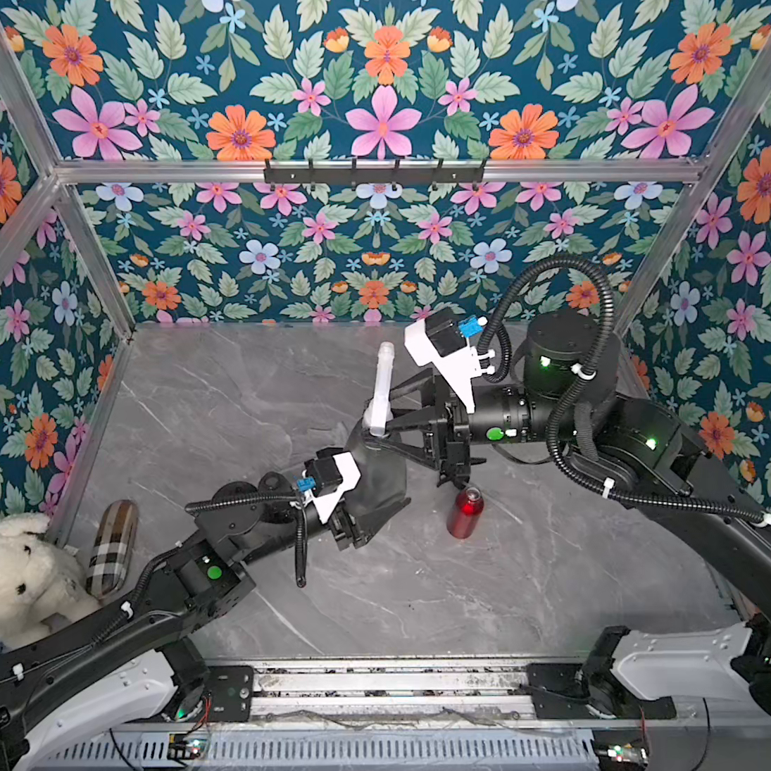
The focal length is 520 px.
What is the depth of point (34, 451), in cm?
93.2
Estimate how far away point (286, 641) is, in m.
0.81
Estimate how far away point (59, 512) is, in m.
0.99
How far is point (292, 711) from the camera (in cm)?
73.6
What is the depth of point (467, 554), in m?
0.89
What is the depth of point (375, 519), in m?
0.58
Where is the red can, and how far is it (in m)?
(462, 519), 0.873 m
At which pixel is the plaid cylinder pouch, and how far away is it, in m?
(112, 545), 0.867 m
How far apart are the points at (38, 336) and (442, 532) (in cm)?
81.7
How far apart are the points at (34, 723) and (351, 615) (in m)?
0.49
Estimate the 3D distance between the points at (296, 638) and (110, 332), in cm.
81.7
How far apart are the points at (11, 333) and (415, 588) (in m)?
0.80
